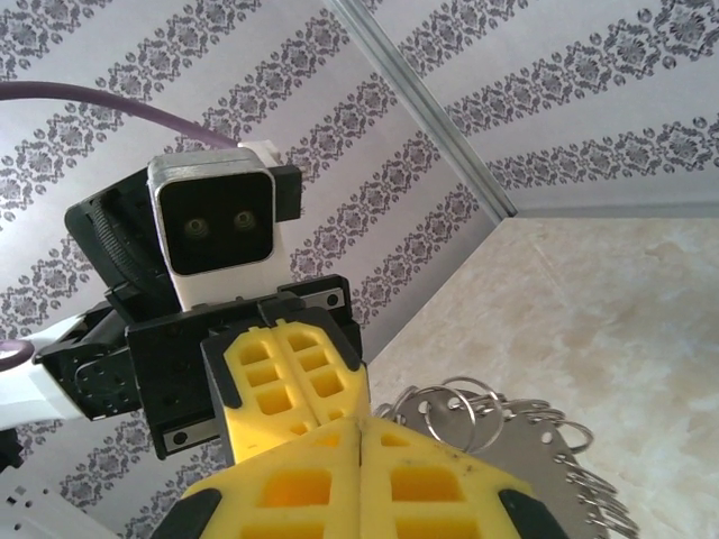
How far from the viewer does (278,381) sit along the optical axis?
15.0 cm

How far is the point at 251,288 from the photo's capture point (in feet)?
0.638

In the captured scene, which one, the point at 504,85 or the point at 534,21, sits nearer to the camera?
the point at 534,21

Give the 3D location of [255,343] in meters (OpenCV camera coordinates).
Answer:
(-0.039, 0.026, 0.164)

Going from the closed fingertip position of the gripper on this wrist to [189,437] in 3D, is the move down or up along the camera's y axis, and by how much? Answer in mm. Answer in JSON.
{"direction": "down", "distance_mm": 37}

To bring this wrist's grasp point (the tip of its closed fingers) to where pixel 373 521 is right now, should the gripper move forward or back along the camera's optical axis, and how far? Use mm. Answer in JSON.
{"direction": "back", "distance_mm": 37}

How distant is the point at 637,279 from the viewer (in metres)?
0.510

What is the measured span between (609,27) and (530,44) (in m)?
0.109

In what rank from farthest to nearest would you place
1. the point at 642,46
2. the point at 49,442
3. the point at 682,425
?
1. the point at 49,442
2. the point at 642,46
3. the point at 682,425

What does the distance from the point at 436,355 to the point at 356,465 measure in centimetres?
63.1

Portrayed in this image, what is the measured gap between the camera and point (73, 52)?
657 mm

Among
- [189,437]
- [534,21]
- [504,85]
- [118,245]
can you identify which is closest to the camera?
[189,437]

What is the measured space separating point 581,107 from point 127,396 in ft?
2.012

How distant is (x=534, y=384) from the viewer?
0.502m

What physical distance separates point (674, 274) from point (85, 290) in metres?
0.816

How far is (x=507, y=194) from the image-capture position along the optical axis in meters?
0.879

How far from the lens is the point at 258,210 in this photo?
170mm

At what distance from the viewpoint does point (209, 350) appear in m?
0.159

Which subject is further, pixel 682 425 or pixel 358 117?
pixel 358 117

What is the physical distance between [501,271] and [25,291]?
75.6cm

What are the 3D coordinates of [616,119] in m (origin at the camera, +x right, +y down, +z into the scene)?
(0.325, -0.196, 0.554)

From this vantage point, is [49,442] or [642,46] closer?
[642,46]

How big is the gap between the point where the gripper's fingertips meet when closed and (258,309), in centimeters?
10.3

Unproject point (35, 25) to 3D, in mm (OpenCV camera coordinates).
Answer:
(-473, -363, 638)

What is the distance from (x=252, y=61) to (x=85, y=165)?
0.315m

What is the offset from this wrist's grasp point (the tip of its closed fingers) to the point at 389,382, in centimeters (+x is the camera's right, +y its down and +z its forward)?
(4.7, 14.1, 62.7)

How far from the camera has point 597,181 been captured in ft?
2.165
